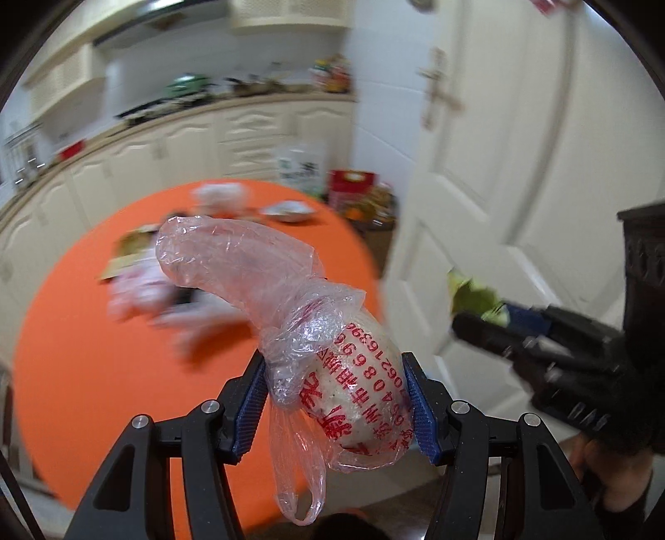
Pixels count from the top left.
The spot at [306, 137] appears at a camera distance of 59.2 in.
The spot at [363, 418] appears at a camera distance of 3.3 in.
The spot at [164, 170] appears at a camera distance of 53.7 in.
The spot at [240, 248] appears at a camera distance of 4.6 in.
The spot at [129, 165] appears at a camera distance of 48.6 in.
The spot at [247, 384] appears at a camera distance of 3.3 in.
